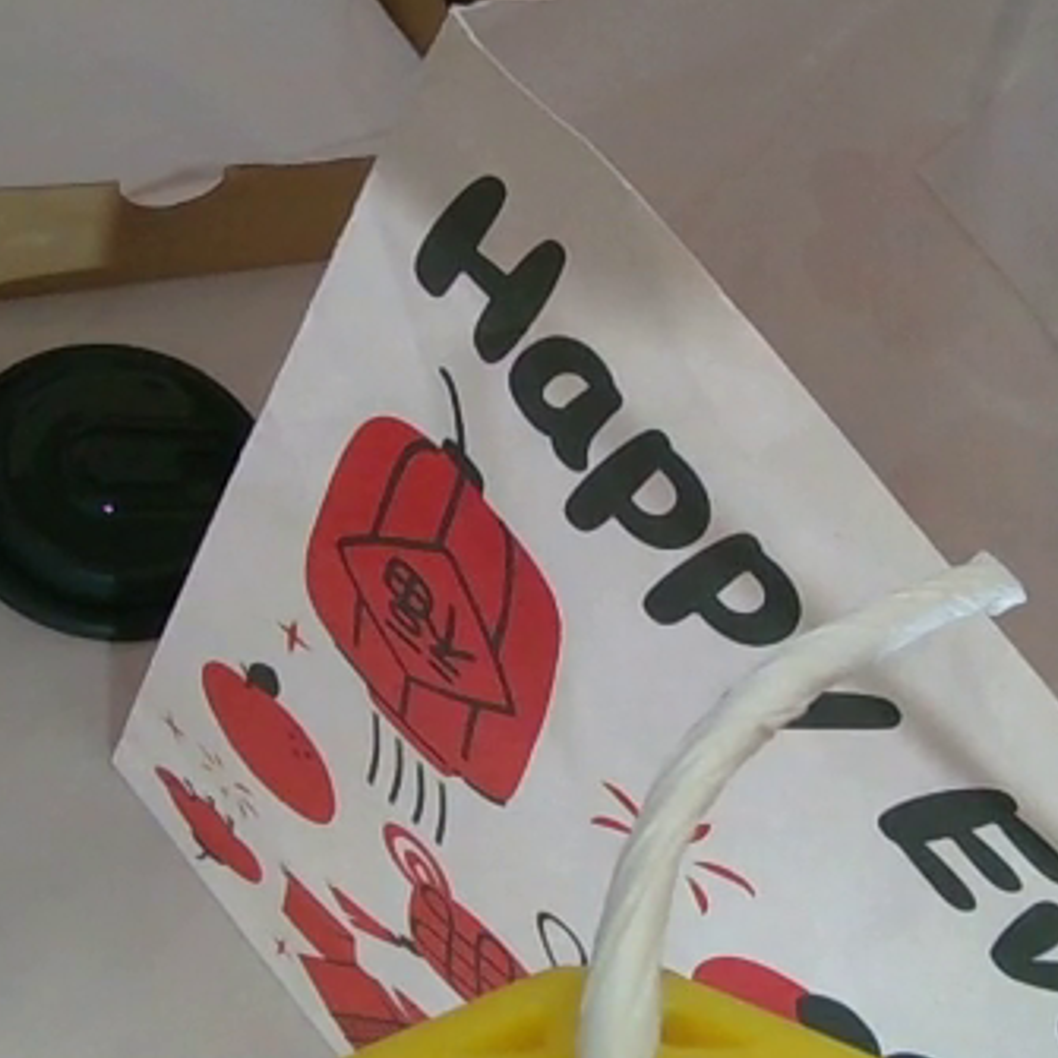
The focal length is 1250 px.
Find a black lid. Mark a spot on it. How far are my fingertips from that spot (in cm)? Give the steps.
Where the fingertips would meet: pixel (603, 1035), depth ≈ 9.4 cm
Black lid: pixel (93, 462), depth ≈ 33.3 cm
Forward = object depth - fingertip depth = 33.3 - 9.4 = 23.9 cm
Right of the fingertips ≈ -13.3 cm
Down from the fingertips ≈ -6.4 cm
Straight-line distance = sqrt(forward^2 + right^2 + down^2) = sqrt(23.9^2 + (-13.3)^2 + (-6.4)^2) = 28.1 cm
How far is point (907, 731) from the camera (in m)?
0.13
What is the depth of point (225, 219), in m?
0.36
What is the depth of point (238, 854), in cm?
29.5
